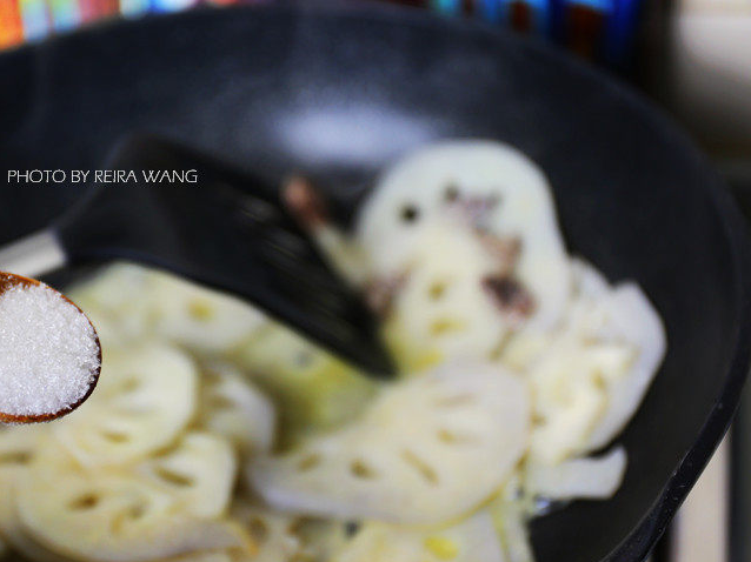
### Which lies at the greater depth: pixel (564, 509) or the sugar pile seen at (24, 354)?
Of pixel (564, 509) and the sugar pile seen at (24, 354), the more distant from the viewpoint is pixel (564, 509).

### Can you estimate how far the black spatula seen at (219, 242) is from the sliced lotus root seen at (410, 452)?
distance from the sliced lotus root seen at (410, 452) to the black spatula seen at (219, 242) is roughly 7.9 cm

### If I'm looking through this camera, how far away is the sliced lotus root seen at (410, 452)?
The distance between the lens and the sliced lotus root seen at (410, 452) is 34.9 cm.

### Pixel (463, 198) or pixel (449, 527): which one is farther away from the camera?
In this photo, of pixel (463, 198) and pixel (449, 527), the more distant one is pixel (463, 198).

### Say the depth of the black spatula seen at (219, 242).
Looking through the camera, the black spatula seen at (219, 242) is about 36.9 cm away.

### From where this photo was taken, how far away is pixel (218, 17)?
From the lens, pixel (218, 17) is about 42.2 cm away.

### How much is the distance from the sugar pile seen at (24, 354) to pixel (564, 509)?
Measured in 3D, the distance from the sugar pile seen at (24, 354) to pixel (564, 509) is 14.4 cm.

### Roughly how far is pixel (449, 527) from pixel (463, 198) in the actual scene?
From pixel (449, 527) to pixel (463, 198) it is 11.2 cm.

